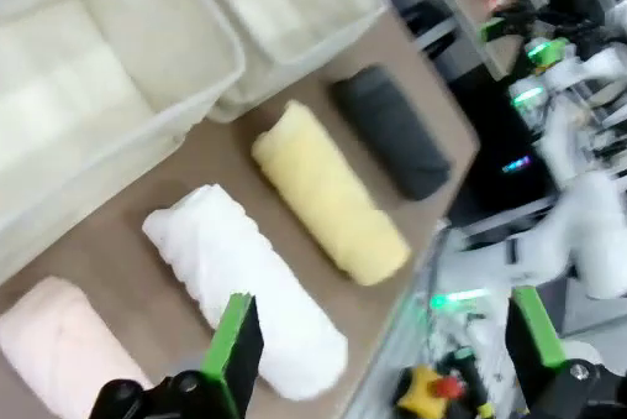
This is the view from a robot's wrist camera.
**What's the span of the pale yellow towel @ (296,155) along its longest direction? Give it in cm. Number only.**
20.4

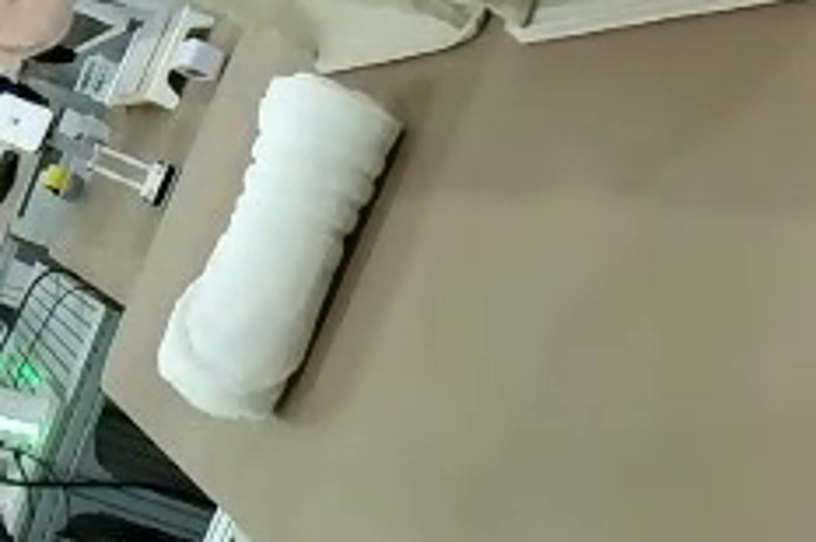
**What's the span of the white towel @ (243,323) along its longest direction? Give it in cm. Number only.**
20.7

